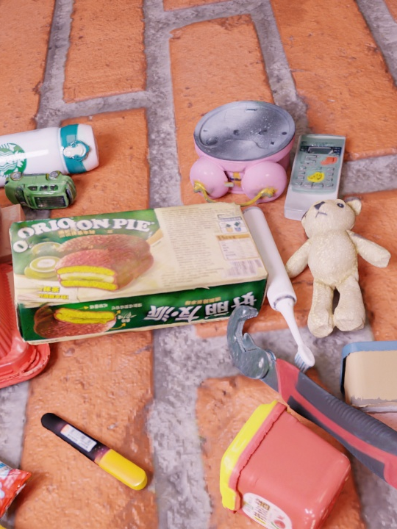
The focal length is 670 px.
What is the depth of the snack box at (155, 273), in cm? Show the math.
Endpoints: (13, 286), (263, 261)
Actual span ≈ 24.9 cm
Span in pixels = √((263 − 13)² + (286 − 261)²) = 251 px
Depth = focal length × actual span ÷ span in pixels = 670 × 24.9 ÷ 251 = 66.5 cm
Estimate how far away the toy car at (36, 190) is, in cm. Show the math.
Endpoints: (4, 190), (75, 188)
Actual span ≈ 8.7 cm
Span in pixels = √((75 − 4)² + (190 − 188)²) = 71 px
Depth = focal length × actual span ÷ span in pixels = 670 × 8.7 ÷ 71 = 82.1 cm
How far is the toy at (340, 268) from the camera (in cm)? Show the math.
Endpoints: (325, 199), (325, 336)
Actual span ≈ 13.3 cm
Span in pixels = 336 − 199 = 137 px
Depth = focal length × actual span ÷ span in pixels = 670 × 13.3 ÷ 137 = 65.0 cm
